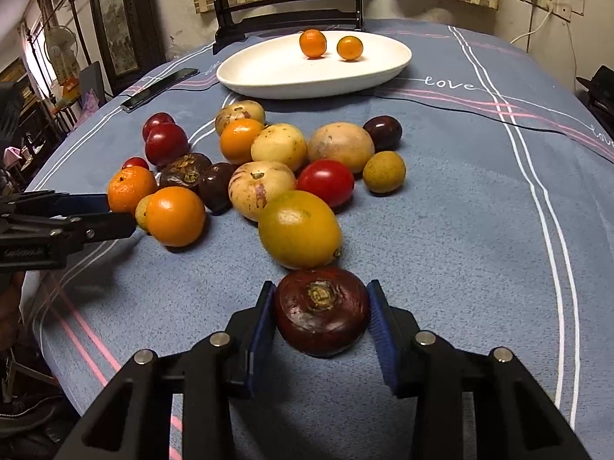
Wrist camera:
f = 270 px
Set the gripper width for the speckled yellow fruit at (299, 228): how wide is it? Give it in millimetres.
36 mm
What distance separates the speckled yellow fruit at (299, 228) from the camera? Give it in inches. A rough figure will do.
5 in
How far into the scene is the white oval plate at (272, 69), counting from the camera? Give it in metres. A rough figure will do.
0.34 m
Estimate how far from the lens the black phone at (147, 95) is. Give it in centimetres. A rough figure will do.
36 cm
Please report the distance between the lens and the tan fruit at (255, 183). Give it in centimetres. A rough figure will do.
14 cm
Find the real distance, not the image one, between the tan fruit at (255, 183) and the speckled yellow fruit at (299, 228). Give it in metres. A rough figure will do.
0.04 m
